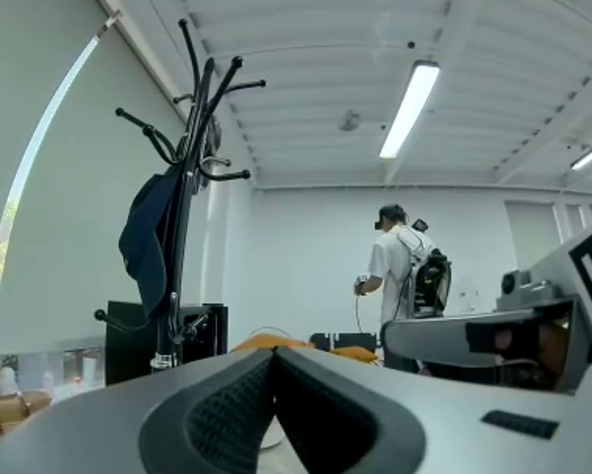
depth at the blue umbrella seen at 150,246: 35.7 centimeters
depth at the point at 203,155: 54.4 centimeters
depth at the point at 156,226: 37.3 centimeters
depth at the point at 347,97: 208.8 centimeters
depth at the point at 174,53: 130.9 centimeters
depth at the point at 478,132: 239.9 centimeters
